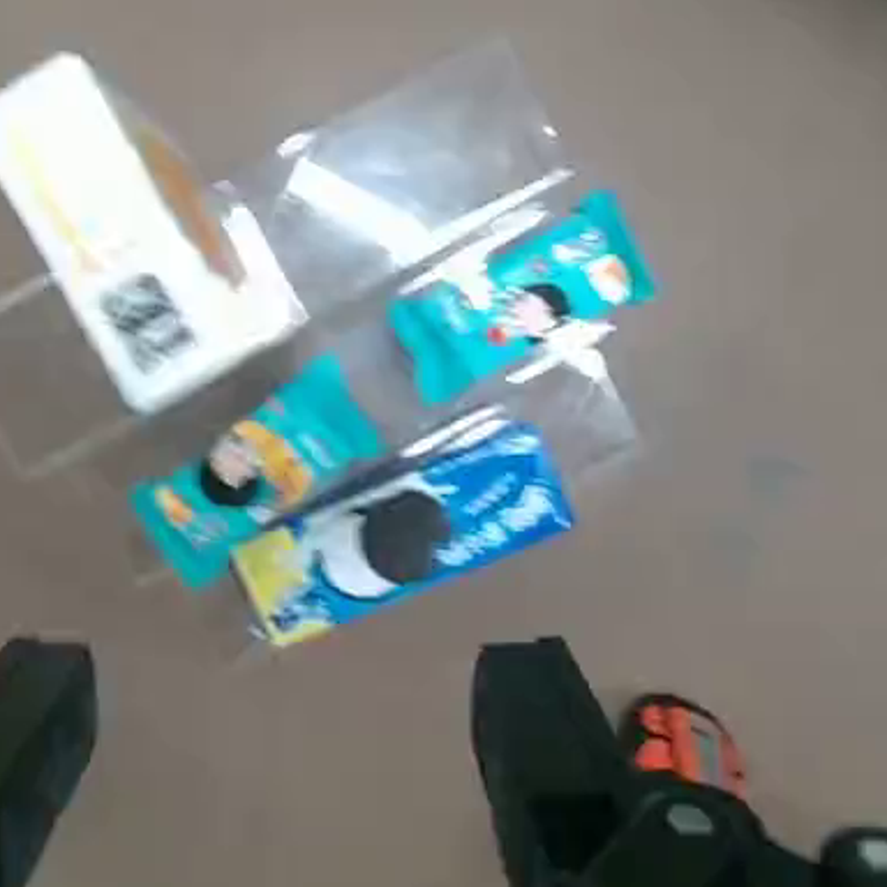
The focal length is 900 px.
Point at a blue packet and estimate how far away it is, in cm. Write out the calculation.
Pixel: (465, 329)
Opposite edges: (409, 353), (631, 240)
Size in pixels = sqrt((631 - 409)**2 + (353 - 240)**2) = 249 px
Real size ~ 11.9 cm
Depth = focal length * real size / size in pixels = 900 * 11.9 / 249 = 43.0 cm
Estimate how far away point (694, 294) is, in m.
0.55
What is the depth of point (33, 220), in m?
0.25
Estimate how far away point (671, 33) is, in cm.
54.1
